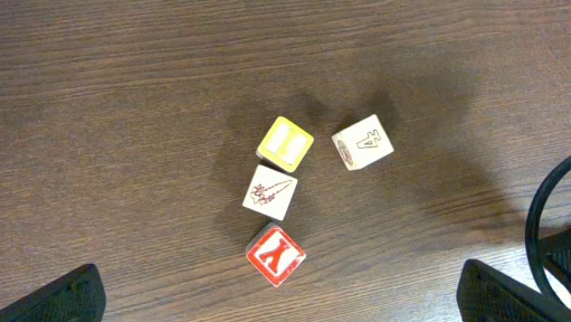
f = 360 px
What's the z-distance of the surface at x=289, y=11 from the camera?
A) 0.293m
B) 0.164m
A) 0.293m
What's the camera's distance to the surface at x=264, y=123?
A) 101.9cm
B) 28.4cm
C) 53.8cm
B) 28.4cm
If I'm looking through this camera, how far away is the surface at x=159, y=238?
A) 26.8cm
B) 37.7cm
A) 26.8cm
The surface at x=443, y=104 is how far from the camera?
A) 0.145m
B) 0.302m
B) 0.302m
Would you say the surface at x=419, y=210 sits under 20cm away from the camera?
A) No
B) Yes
A) No
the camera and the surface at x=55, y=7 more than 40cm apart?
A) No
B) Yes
A) No
